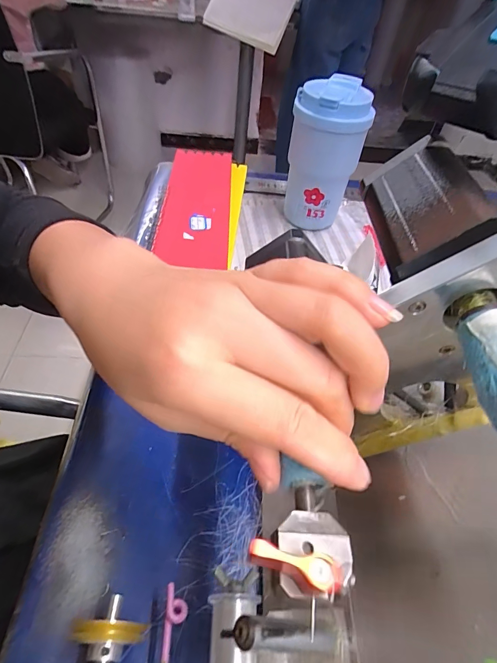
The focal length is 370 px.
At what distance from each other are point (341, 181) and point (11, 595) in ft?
1.674

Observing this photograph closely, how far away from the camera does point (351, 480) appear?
0.136 m

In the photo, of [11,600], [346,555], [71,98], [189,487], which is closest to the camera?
[346,555]

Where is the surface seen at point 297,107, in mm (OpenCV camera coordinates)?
(51, -235, 385)

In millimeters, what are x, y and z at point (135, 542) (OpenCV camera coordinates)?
(-75, 140, 243)

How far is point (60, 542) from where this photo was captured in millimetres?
238

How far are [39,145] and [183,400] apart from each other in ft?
4.350

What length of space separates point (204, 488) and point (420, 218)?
8.87 inches

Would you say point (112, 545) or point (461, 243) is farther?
point (112, 545)

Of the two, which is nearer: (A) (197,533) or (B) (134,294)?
(B) (134,294)

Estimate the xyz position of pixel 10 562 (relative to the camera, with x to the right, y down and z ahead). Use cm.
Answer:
(-20.6, 20.0, 31.7)

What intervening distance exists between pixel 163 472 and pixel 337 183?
355 millimetres

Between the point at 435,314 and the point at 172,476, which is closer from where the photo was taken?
the point at 435,314

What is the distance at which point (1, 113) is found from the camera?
108.6 cm

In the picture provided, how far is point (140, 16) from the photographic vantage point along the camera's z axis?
124.1 cm

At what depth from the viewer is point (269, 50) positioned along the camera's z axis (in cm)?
112.1

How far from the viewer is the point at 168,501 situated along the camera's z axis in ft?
0.859

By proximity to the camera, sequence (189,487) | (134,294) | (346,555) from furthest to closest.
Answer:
(189,487) → (134,294) → (346,555)

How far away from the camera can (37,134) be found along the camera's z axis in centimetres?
110.7

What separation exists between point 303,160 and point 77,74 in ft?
5.017

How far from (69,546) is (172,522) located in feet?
0.215

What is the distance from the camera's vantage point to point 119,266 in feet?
0.543

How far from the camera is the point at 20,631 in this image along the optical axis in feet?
0.689
